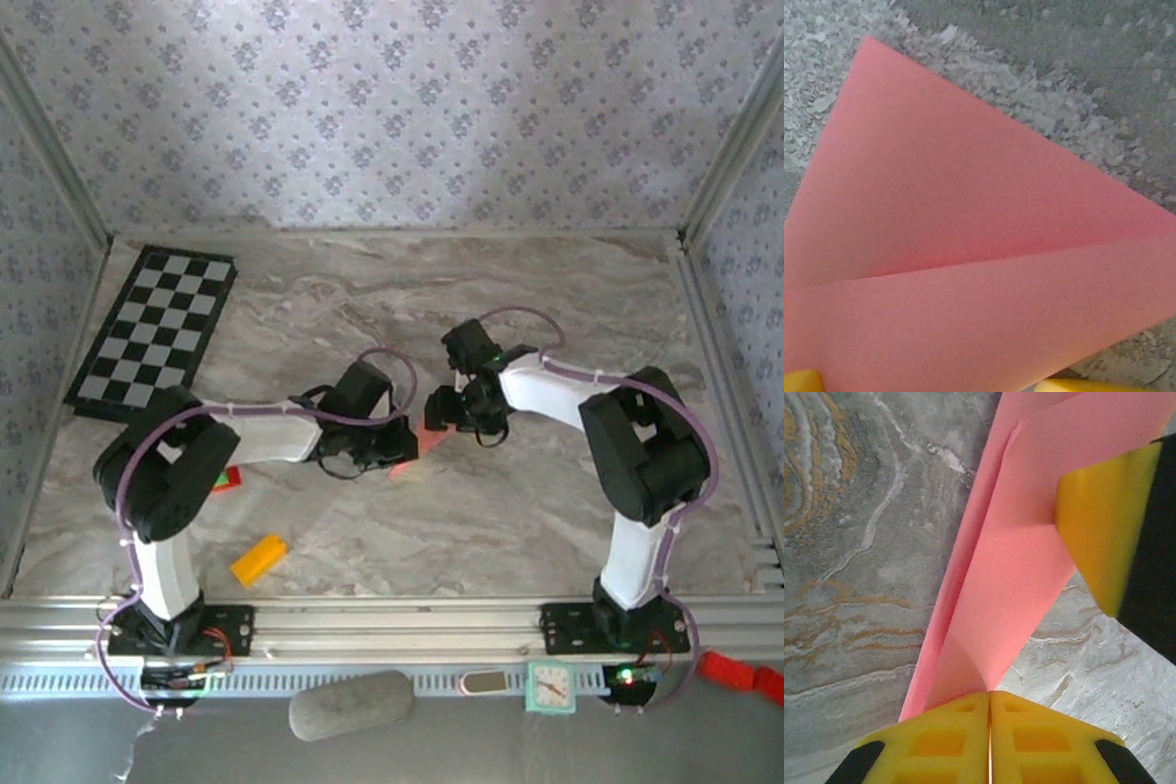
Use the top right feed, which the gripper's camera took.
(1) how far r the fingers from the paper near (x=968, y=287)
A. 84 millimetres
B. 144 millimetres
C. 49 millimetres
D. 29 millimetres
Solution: D. 29 millimetres
